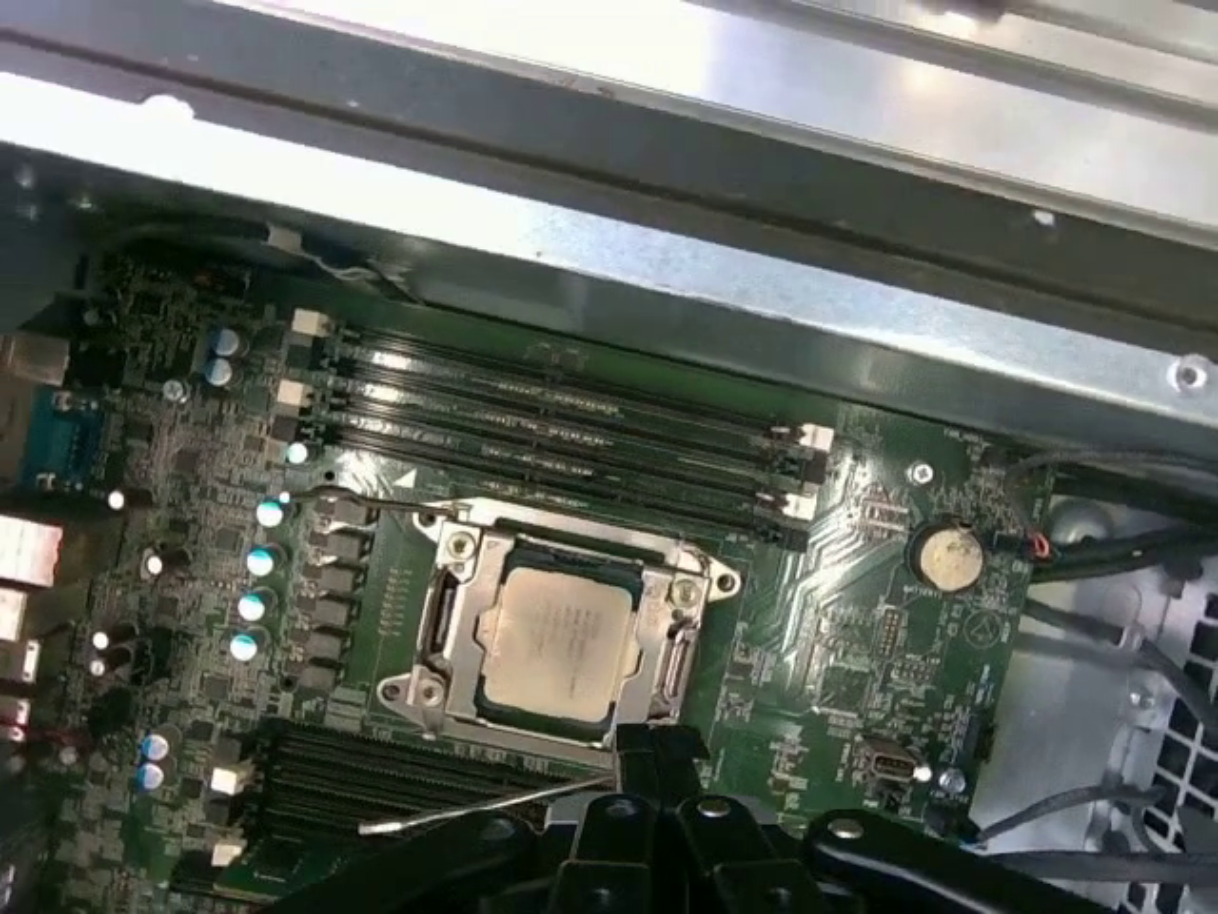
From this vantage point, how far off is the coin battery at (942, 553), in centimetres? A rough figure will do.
23 centimetres.
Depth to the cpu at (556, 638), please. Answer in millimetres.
230 millimetres.
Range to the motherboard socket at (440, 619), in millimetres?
232 millimetres.
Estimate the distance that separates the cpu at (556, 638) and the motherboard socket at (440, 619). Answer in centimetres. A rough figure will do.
4 centimetres.
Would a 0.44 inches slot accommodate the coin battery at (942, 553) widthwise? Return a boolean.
False
